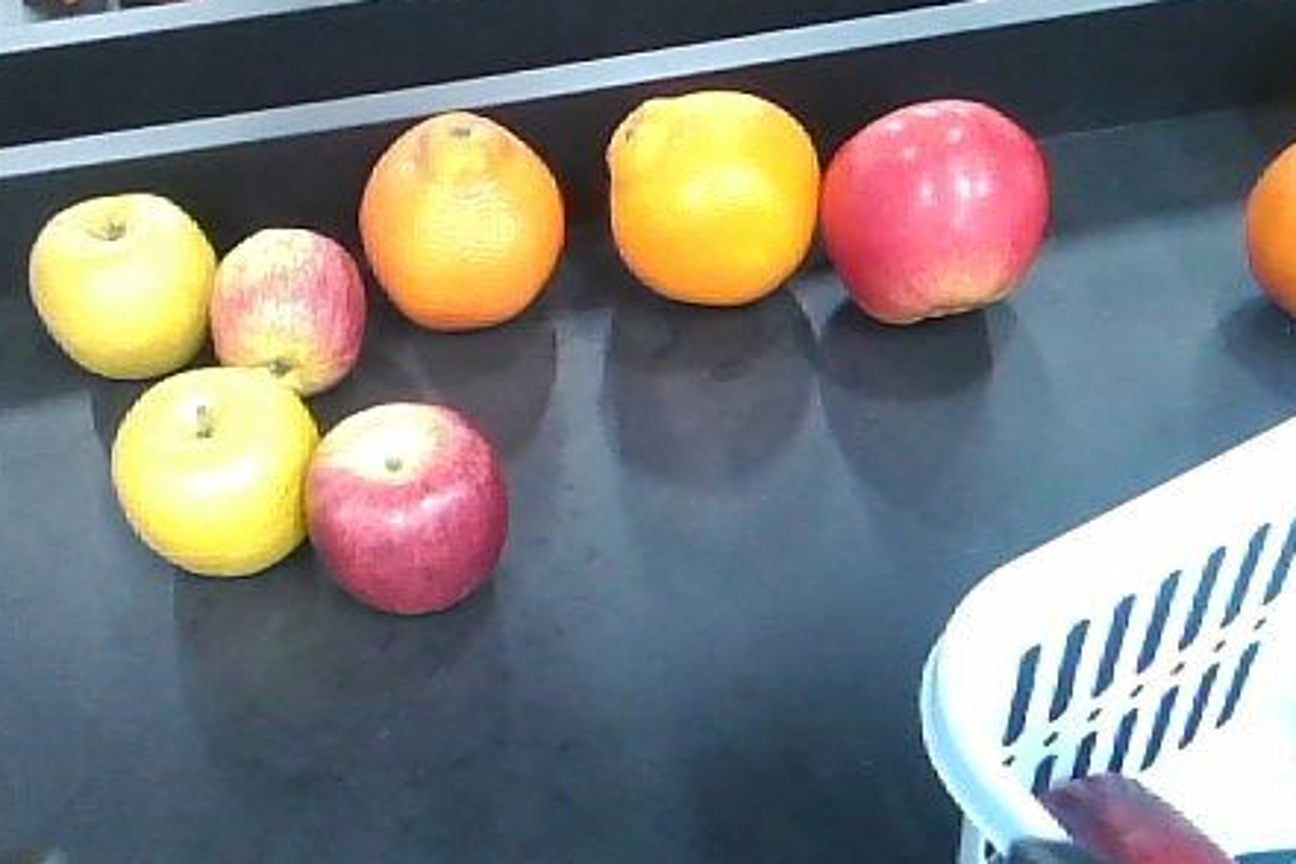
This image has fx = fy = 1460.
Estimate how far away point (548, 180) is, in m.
0.654
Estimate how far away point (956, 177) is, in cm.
59.3
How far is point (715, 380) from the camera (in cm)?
64.8
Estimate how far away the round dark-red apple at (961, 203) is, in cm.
58.1
